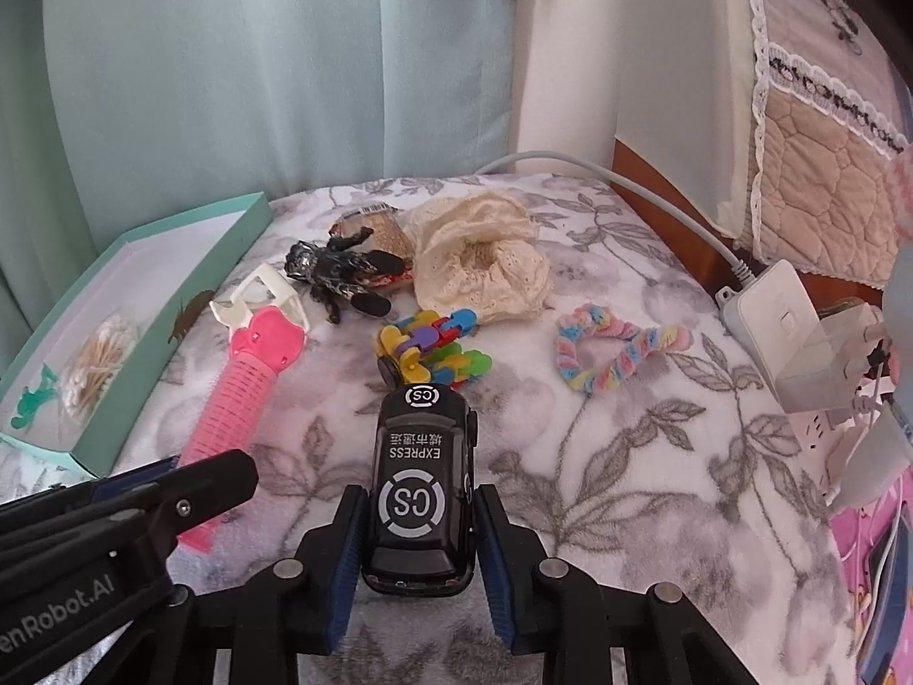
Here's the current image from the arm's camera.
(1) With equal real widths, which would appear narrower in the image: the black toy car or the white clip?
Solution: the white clip
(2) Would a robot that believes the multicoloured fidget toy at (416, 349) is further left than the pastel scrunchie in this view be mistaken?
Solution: no
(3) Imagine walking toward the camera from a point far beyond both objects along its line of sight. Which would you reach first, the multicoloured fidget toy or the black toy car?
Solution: the multicoloured fidget toy
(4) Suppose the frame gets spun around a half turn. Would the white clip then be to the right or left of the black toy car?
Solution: right
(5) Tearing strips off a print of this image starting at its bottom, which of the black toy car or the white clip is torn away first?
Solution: the black toy car
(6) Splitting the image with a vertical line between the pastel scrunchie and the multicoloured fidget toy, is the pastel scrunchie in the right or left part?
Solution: right
